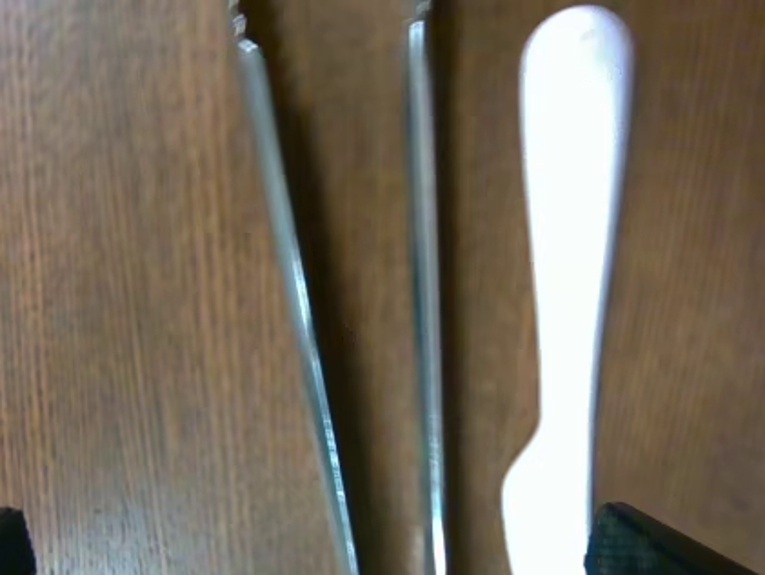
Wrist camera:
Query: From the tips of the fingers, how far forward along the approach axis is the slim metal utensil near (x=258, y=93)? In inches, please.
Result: 2.5 inches.
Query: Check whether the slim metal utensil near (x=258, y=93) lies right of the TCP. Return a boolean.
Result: False
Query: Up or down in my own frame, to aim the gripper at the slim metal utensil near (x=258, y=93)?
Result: Up.
